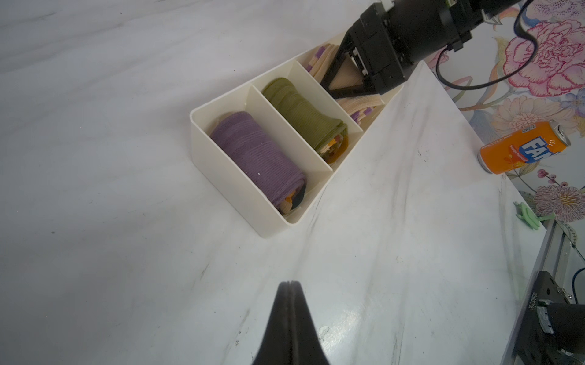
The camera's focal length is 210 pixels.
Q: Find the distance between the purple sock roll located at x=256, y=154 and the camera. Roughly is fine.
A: 7 inches
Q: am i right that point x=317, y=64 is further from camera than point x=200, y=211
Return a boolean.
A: True
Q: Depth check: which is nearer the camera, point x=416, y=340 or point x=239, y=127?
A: Point x=239, y=127
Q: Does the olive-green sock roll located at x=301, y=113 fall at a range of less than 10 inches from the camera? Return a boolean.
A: True
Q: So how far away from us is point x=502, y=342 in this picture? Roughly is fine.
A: 12 inches
